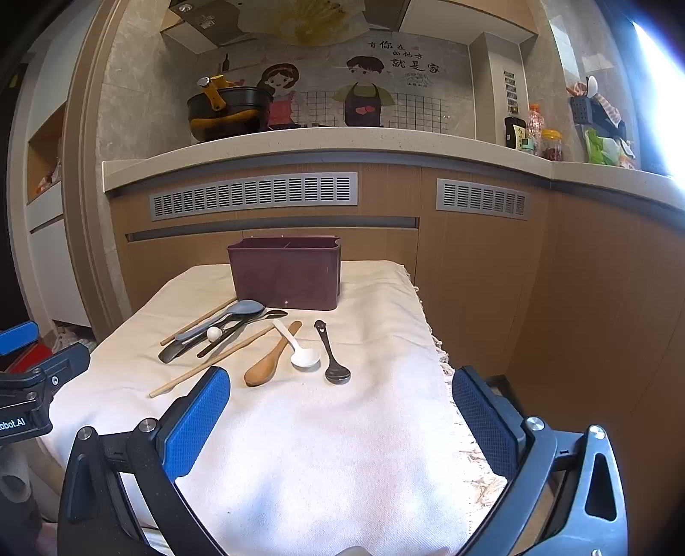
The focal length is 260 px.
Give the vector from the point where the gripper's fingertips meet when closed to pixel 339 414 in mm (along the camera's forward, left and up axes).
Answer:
(102, 3, -81)

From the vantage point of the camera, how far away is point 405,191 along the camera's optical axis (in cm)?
57.5

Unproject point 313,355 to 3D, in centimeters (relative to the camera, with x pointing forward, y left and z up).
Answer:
(31.5, 3.4, -7.9)

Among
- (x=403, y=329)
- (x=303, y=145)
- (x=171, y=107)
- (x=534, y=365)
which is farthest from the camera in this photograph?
(x=171, y=107)

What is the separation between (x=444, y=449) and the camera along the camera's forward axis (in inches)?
7.21

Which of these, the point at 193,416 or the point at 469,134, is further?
the point at 469,134

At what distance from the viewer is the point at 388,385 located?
0.855 ft

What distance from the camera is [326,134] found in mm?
505

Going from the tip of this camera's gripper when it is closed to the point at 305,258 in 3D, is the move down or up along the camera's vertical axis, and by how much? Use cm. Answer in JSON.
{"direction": "up", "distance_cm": 8.3}

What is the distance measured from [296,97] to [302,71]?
0.455ft

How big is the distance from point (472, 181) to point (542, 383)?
2.019 ft

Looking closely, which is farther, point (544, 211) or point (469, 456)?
point (544, 211)

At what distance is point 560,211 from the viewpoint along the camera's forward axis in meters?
0.510

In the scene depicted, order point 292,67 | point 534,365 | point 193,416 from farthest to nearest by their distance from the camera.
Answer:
point 292,67 → point 534,365 → point 193,416

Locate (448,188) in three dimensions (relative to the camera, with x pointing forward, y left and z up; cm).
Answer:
(56.6, -25.7, 24.5)

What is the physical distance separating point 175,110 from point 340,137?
3.024ft

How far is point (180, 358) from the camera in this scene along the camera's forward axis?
29.8 cm

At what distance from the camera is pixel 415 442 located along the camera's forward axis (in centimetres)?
19.4

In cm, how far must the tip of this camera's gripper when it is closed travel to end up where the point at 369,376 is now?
16.3

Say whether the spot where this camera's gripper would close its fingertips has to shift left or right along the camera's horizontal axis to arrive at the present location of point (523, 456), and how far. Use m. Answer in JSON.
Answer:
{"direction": "right", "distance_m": 0.052}

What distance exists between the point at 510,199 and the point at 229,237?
742mm

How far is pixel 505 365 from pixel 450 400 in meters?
0.740

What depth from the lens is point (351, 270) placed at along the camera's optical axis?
0.580 metres

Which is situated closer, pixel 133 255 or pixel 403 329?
pixel 403 329

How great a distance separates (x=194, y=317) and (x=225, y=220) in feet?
1.018

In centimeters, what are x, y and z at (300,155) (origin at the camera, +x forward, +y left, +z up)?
(54.5, 9.3, 31.1)

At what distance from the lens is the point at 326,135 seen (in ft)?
1.659
